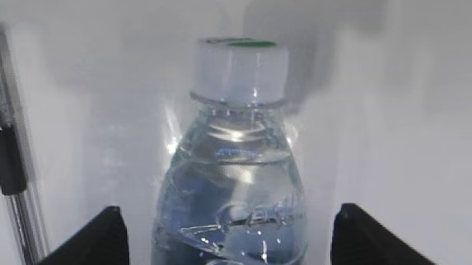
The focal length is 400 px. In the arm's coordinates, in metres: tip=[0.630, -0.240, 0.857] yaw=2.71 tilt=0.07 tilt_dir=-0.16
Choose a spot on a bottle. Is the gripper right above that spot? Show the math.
Bottle: pixel (231, 240)
Going straight down, the gripper lands at: (232, 152)
Error right in the picture: about 0.001 m
Error up in the picture: about -0.015 m
Picture right, in the arm's axes = (cos(yaw), sin(yaw)) = (cos(2.71), sin(2.71)) = (-0.908, 0.418)
Picture up, in the arm's axes = (-sin(yaw), cos(yaw)) = (-0.418, -0.908)
Move = error right * picture right + error up * picture up = 0.001 * (-0.908, 0.418) + (-0.015) * (-0.418, -0.908) = (0.005, 0.014) m
Target = tip + move = (0.630, -0.240) + (0.005, 0.014) = (0.635, -0.226) m
Length of the move = sqrt(0.005^2 + 0.014^2) = 0.015 m
Lined up (within 0.02 m)? 0.015 < 0.02, so yes
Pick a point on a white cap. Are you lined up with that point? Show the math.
White cap: pixel (240, 70)
Going straight down, the gripper lands at: (232, 152)
Error right in the picture: about 0.003 m
Error up in the picture: about 0.028 m
Picture right, in the arm's axes = (cos(yaw), sin(yaw)) = (cos(2.71), sin(2.71)) = (-0.908, 0.418)
Picture up, in the arm's axes = (-sin(yaw), cos(yaw)) = (-0.418, -0.908)
Move = error right * picture right + error up * picture up = 0.003 * (-0.908, 0.418) + 0.028 * (-0.418, -0.908) = (-0.014, -0.024) m
Target = tip + move = (0.630, -0.240) + (-0.014, -0.024) = (0.616, -0.264) m
Length of the move = sqrt((-0.014)^2 + (-0.024)^2) = 0.028 m
Lined up (within 0.02 m)? 0.028 >= 0.02, so no
